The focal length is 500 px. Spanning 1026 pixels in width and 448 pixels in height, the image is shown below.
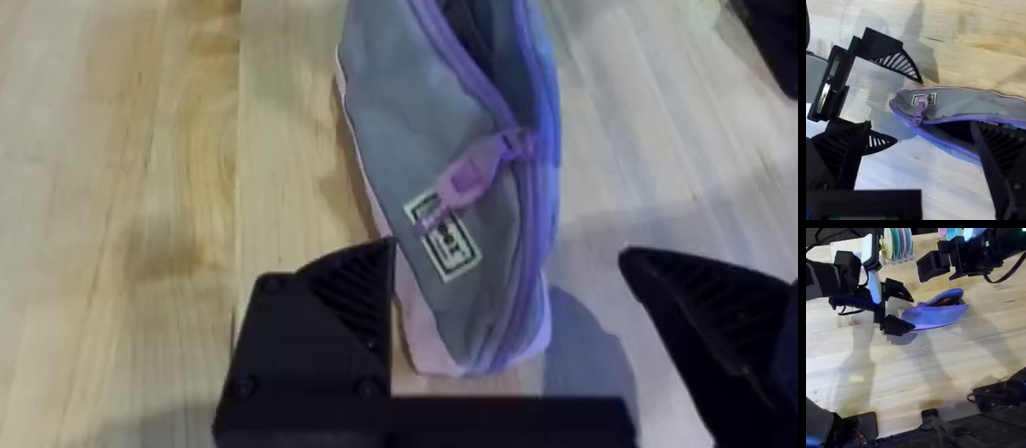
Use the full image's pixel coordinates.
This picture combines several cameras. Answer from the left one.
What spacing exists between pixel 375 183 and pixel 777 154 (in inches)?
11.29

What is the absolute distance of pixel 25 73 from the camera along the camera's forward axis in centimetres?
28.9

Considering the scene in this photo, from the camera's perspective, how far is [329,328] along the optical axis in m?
0.137

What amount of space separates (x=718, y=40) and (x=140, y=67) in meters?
0.414

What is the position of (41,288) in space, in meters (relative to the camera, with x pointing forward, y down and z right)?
(0.233, 0.030, -0.168)

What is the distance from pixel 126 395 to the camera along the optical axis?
8.52 inches

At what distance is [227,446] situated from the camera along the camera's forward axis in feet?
0.369

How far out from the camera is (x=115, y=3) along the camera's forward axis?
32.4 centimetres

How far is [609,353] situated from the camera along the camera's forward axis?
0.836ft

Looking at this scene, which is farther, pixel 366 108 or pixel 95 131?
pixel 95 131

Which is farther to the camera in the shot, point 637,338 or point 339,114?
point 339,114

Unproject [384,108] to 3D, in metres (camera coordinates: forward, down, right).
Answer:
(0.240, -0.056, -0.007)

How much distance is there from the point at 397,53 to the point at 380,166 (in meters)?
0.053

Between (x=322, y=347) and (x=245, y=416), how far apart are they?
0.084 ft

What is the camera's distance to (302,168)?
11.11 inches

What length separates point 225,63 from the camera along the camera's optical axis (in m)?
0.311

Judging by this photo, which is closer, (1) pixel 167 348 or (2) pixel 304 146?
(1) pixel 167 348
